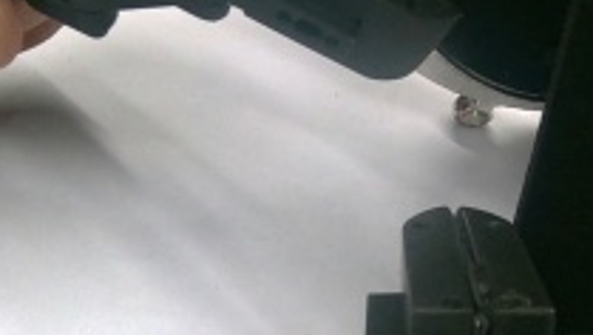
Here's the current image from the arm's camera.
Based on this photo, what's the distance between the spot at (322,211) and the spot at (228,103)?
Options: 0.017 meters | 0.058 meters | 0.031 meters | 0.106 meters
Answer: 0.058 meters
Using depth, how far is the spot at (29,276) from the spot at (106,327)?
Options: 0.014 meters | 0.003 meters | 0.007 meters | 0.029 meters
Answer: 0.029 meters
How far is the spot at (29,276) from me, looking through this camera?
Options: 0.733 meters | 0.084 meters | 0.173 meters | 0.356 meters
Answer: 0.173 meters
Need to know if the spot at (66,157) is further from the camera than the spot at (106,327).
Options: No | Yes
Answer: Yes
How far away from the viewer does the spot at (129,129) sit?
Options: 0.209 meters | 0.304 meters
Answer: 0.209 meters
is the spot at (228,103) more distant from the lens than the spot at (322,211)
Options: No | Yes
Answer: Yes
